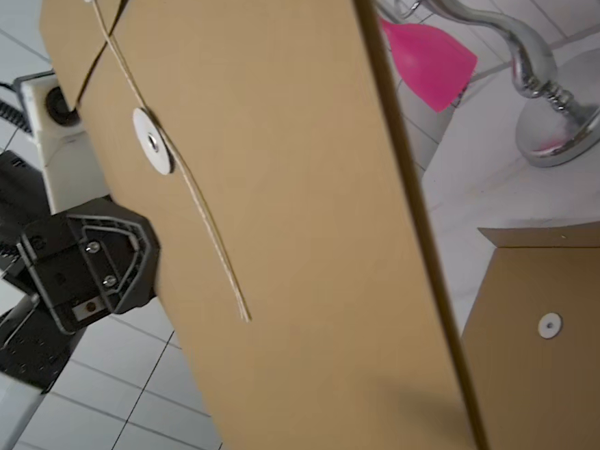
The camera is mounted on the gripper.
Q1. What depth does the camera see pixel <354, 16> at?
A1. That's 68 millimetres.

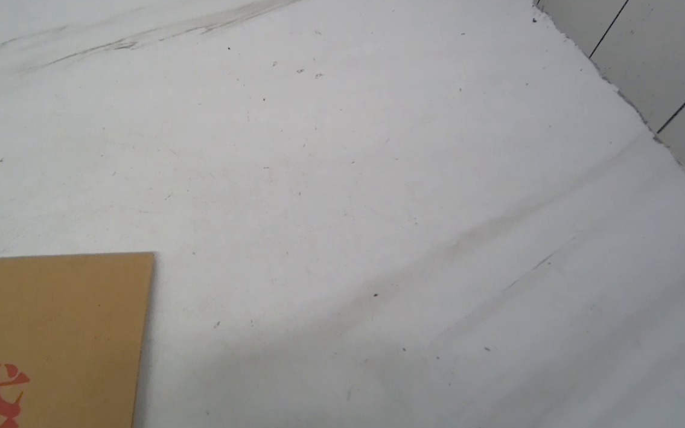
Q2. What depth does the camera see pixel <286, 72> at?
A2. That's 274 millimetres.

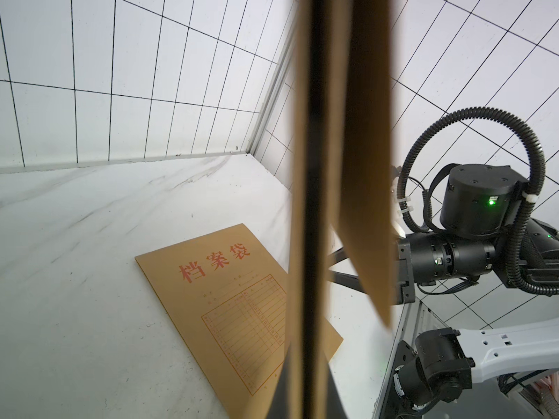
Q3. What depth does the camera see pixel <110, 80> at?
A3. That's 486 millimetres.

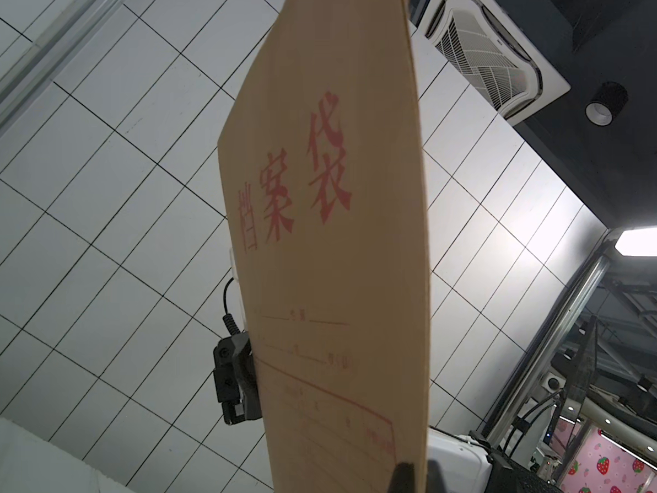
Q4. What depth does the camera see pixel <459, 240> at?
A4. That's 753 millimetres.

